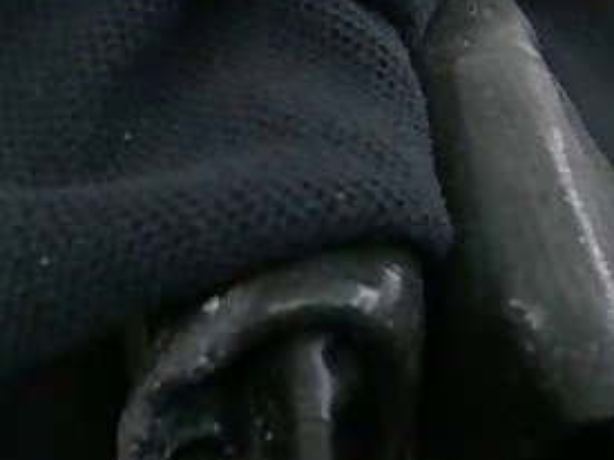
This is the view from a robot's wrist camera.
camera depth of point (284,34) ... 2.4 inches
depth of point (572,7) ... 4.0 inches
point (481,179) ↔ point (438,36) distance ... 0.6 inches
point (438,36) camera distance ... 2.8 inches
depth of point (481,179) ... 2.5 inches
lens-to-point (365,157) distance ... 2.3 inches
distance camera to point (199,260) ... 2.2 inches
